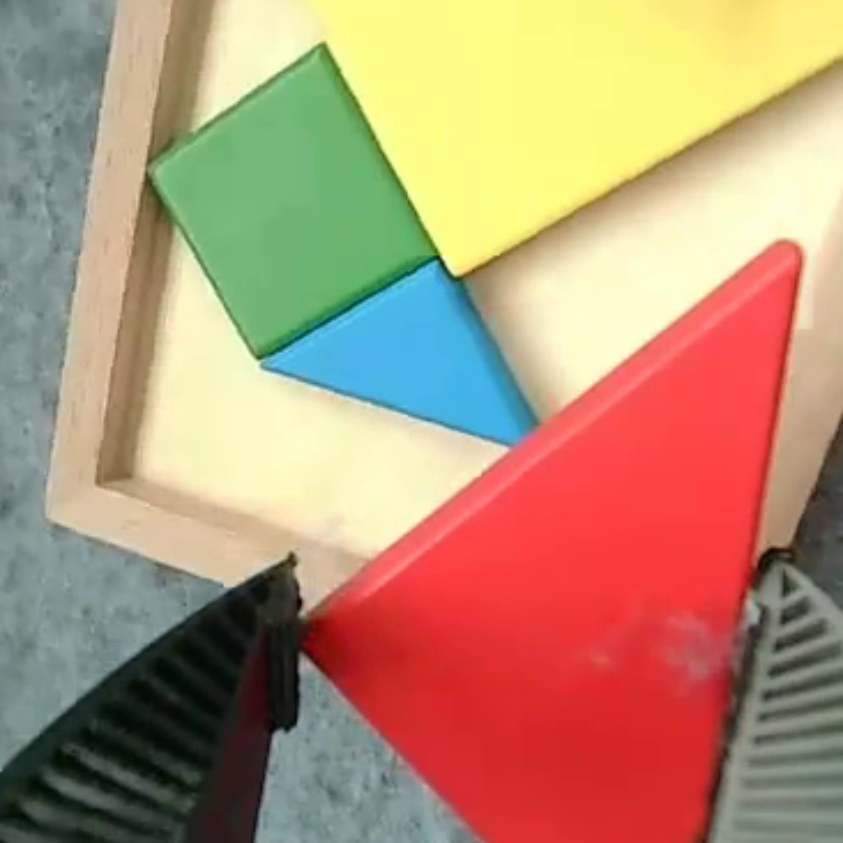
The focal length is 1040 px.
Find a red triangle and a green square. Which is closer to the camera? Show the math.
Red triangle: pixel (537, 646), depth ≈ 12.1 cm
Green square: pixel (286, 199), depth ≈ 16.0 cm
Compare the depths: 12.1 < 16.0
Closer to the camera: red triangle
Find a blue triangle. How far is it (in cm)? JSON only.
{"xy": [413, 348], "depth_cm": 16.0}
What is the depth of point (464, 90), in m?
0.149
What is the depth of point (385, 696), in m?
0.126
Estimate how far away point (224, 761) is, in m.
0.098
